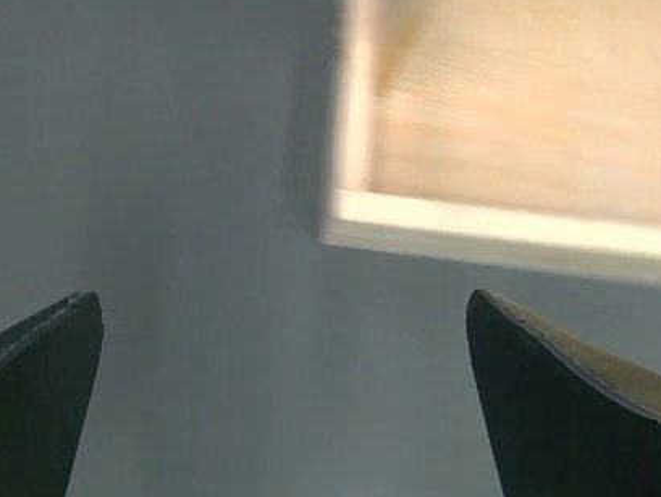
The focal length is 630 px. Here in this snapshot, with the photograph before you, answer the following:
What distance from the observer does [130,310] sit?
12.98 inches

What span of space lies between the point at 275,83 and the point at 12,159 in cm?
15.8

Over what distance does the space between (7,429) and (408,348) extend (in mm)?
269

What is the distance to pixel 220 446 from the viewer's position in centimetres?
32.1

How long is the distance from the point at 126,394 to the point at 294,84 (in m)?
0.20

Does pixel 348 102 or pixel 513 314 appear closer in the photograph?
pixel 513 314

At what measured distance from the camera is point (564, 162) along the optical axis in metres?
0.39

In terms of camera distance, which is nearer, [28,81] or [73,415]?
[73,415]

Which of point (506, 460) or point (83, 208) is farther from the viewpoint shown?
point (83, 208)

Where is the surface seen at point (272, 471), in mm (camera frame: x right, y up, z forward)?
(-30, -113, 323)

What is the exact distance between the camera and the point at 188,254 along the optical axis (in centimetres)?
34.1

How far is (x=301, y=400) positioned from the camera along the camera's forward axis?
33.3cm

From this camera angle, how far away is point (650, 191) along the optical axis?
1.291 ft

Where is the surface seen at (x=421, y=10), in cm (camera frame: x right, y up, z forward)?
(4.1, 10.8, 28.8)

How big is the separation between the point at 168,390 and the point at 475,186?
208 mm

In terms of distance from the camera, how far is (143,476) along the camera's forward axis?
312mm

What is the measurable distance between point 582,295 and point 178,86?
26.3cm

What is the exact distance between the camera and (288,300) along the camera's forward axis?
1.130 ft

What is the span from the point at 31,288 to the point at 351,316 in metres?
0.17

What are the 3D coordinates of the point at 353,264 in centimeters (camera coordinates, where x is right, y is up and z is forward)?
(1.2, -0.9, 35.4)

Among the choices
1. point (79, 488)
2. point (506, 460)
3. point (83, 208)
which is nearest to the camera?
point (506, 460)

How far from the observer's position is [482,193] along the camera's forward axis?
14.82 inches

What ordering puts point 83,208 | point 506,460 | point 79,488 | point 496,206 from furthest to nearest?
point 496,206, point 83,208, point 79,488, point 506,460
